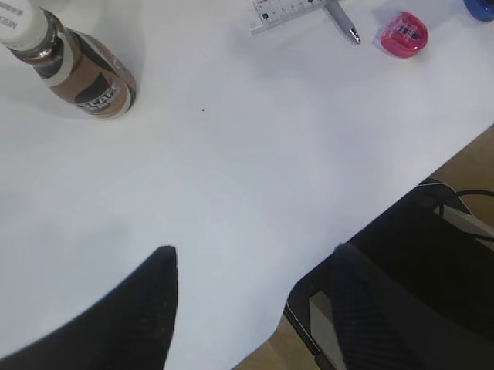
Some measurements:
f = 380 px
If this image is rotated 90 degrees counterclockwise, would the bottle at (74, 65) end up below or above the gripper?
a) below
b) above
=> a
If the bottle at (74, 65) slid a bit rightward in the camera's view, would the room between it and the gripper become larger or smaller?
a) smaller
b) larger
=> a
